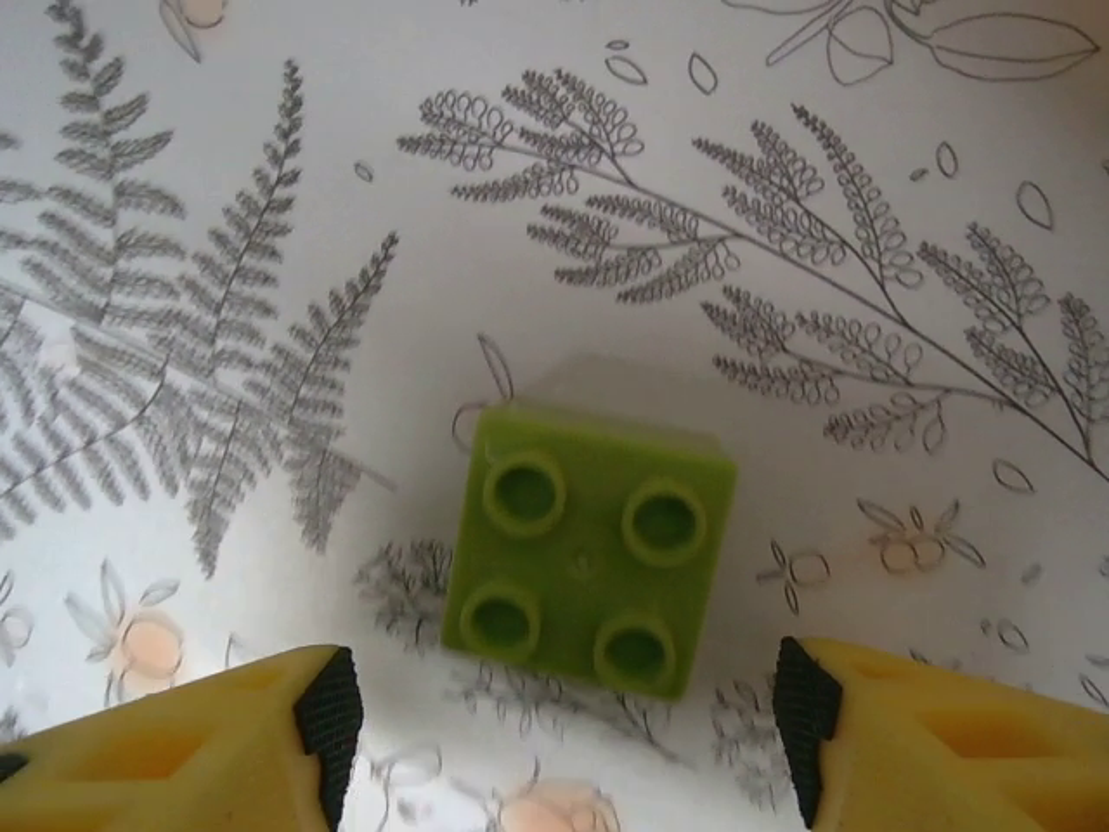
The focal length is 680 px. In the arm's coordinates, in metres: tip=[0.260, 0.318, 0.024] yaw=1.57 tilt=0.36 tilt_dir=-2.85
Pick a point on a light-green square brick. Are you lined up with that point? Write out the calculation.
Light-green square brick: at (588, 552)
Spot straight below the gripper: (568, 673)
Error right in the image ≈ 0.004 m
Error up in the image ≈ 0.020 m
Image right, in the arm's axes = (cos(yaw), sin(yaw)) = (cos(1.57), sin(1.57)) = (0.001, 1.000)
Image up, in the arm's axes = (-sin(yaw), cos(yaw)) = (-1.000, 0.001)
Move = error right × image right + error up × image up = 0.004 × (0.001, 1.000) + 0.020 × (-1.000, 0.001) = (-0.020, 0.004) m
New position = tip + move = (0.260, 0.318) + (-0.020, 0.004) = (0.240, 0.322) m
Distance to move = √((-0.020)² + 0.004²) = 0.02040 m
Lined up (within 0.02 m)? 0.02040 ≥ 0.02, so no
